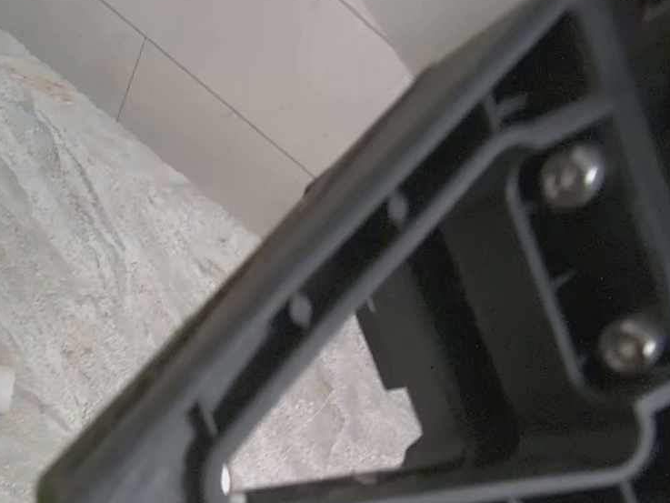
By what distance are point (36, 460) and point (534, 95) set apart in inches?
12.44

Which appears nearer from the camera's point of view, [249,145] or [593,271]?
[593,271]

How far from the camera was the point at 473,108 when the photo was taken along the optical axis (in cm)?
7.7

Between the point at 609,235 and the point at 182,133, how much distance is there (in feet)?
1.736

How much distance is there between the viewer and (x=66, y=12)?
54.8 cm

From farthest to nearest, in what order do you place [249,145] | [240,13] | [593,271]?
[249,145] > [240,13] > [593,271]

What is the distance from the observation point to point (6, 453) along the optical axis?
0.985 feet

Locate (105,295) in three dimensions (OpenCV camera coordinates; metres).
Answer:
(-0.156, 0.029, 0.405)

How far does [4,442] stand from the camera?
303 mm

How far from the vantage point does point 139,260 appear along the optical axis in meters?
0.442

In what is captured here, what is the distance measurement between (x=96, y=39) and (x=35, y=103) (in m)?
0.094

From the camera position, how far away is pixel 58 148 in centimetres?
47.0

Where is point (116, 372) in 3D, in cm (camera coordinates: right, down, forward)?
(-13.8, 7.2, 37.0)

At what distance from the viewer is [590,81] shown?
3.07 inches

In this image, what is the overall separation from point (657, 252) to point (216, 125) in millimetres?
513

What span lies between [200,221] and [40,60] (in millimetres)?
211

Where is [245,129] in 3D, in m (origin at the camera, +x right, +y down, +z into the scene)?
(-0.079, -0.093, 0.555)

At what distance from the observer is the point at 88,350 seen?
14.53 inches

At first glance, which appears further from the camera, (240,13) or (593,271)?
(240,13)

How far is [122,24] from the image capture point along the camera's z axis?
542 mm

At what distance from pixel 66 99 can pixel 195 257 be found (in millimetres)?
161

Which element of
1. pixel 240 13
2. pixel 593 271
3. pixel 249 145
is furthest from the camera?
pixel 249 145
